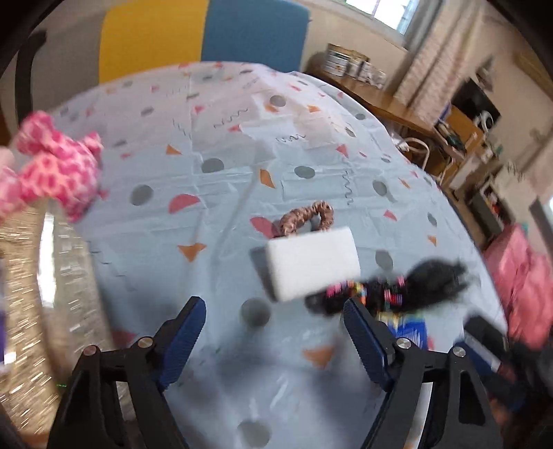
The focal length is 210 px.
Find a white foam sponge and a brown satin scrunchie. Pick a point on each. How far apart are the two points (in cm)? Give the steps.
White foam sponge: at (304, 262), depth ≈ 19.5 cm
Brown satin scrunchie: at (289, 225), depth ≈ 22.8 cm
Offset across the image ≈ 3.9 cm
Depth offset = 22.8 - 19.5 = 3.3 cm
Total distance = √(offset across the image² + depth offset²) = √(3.9² + 3.3²) = 5.1 cm
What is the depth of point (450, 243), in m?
0.322
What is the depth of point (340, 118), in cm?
40.9
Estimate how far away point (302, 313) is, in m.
0.198
